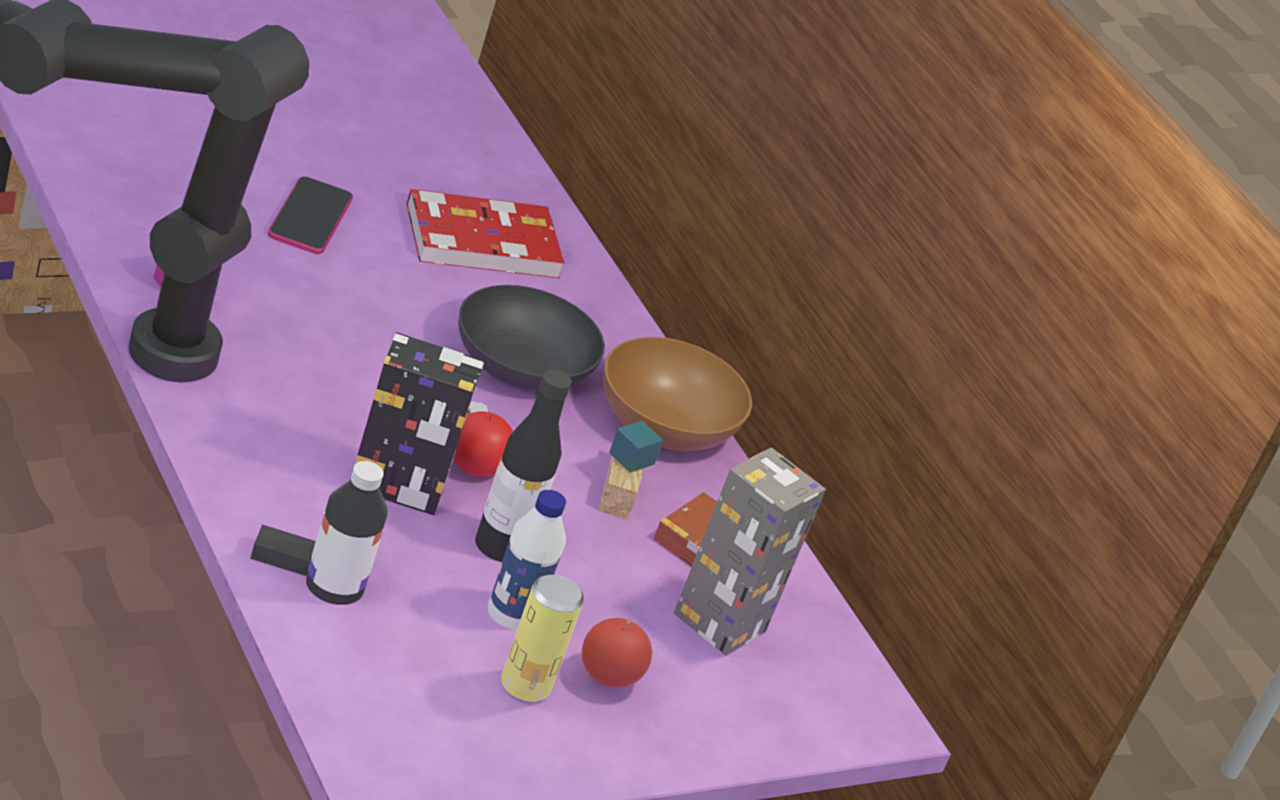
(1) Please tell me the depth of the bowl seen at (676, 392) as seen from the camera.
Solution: 11 feet.
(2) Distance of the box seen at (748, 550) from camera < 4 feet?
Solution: No.
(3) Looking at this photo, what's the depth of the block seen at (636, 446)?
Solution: 10 feet.
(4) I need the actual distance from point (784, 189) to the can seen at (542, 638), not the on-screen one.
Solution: 3 feet.
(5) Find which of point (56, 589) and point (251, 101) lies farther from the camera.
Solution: Point (56, 589).
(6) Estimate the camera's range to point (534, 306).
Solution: 11 feet.
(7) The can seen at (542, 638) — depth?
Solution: 9 feet.
